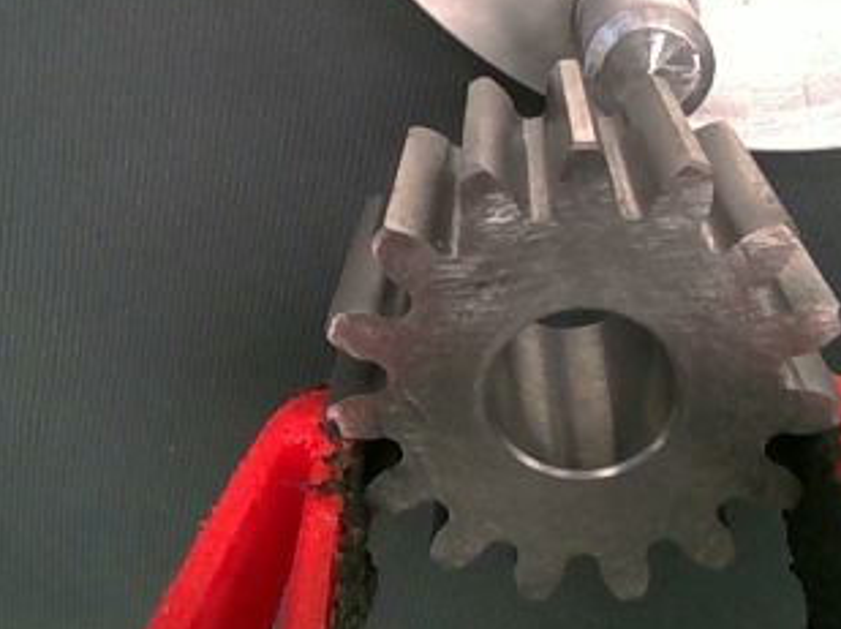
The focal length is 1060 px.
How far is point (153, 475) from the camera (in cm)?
17.9
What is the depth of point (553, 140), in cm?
8.2
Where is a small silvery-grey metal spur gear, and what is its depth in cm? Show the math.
Location: (602, 431)
Endpoints: (396, 440), (785, 216)
Span in pixels = √((785 - 396)² + (440 - 216)²) = 449 px
True span ≈ 3.5 cm
Depth = focal length · true span / span in pixels = 1060 · 3.5 / 449 = 8.3 cm
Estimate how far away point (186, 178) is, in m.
0.16
